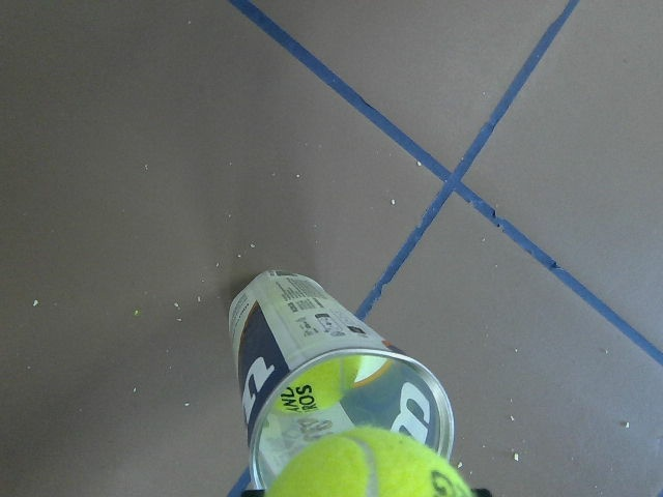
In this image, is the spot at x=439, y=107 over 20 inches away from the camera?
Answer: No.
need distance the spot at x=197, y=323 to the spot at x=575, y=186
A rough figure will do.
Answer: 13 inches.
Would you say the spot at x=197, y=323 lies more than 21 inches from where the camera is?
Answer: No.
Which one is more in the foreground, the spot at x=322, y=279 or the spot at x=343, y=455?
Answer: The spot at x=343, y=455.
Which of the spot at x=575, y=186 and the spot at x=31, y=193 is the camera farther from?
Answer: The spot at x=575, y=186.
